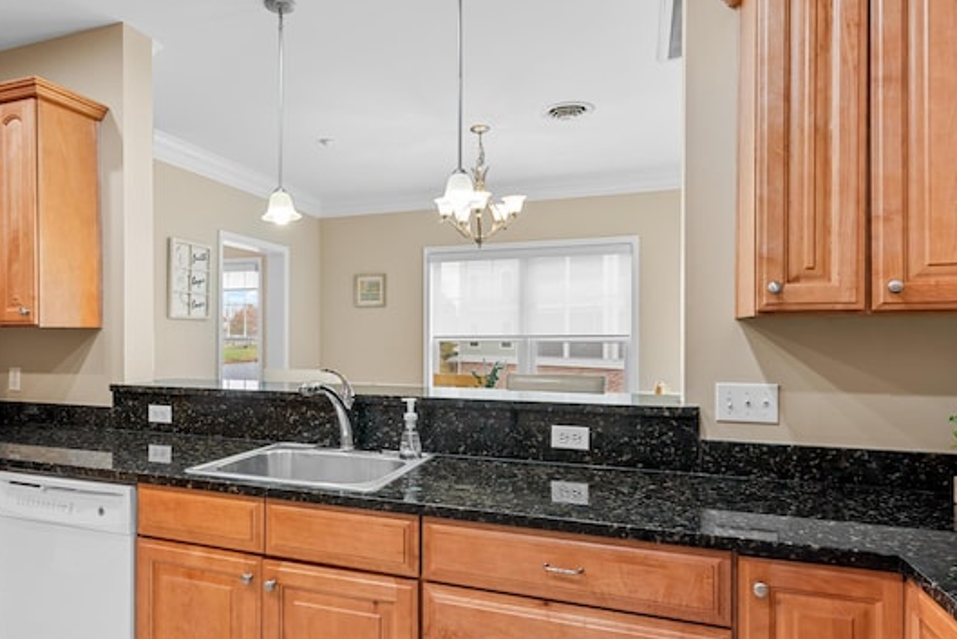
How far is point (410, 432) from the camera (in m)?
2.158
